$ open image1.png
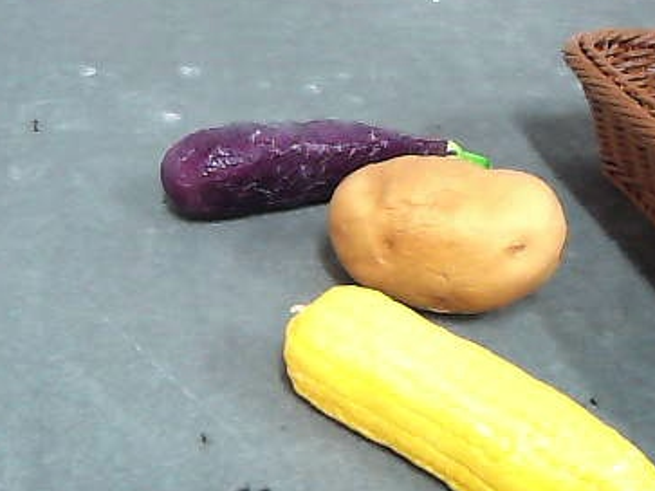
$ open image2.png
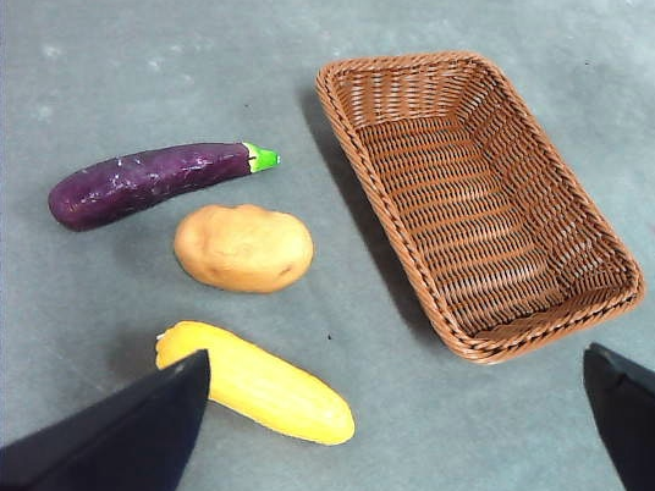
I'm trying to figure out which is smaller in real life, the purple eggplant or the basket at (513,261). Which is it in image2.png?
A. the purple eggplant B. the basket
A
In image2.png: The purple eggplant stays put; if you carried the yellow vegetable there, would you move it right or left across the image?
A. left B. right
A
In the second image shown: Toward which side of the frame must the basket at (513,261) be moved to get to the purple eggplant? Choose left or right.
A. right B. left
B
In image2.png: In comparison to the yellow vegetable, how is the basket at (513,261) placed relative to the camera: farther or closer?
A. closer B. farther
B
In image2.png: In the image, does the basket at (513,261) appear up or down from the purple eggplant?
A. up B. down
B
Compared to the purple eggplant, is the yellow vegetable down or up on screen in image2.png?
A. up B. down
B
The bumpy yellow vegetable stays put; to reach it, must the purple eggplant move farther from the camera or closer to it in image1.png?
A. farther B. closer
B
